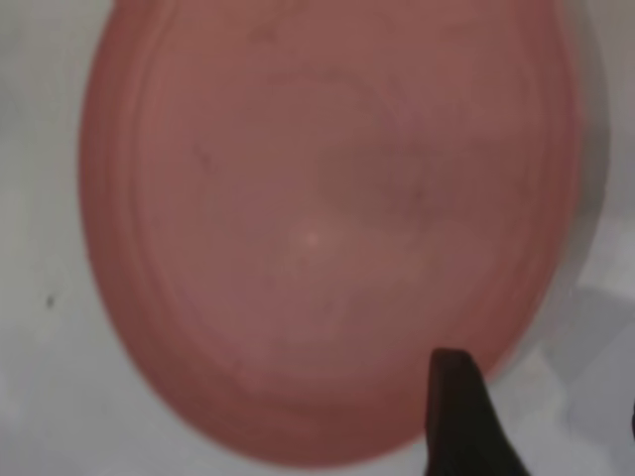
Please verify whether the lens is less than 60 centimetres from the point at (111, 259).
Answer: Yes.
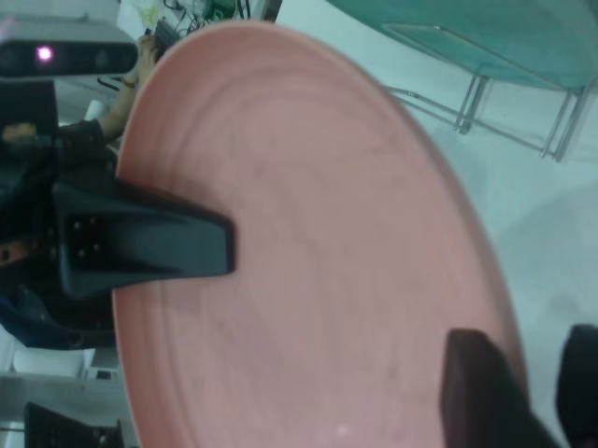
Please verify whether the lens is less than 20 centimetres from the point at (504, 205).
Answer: No.
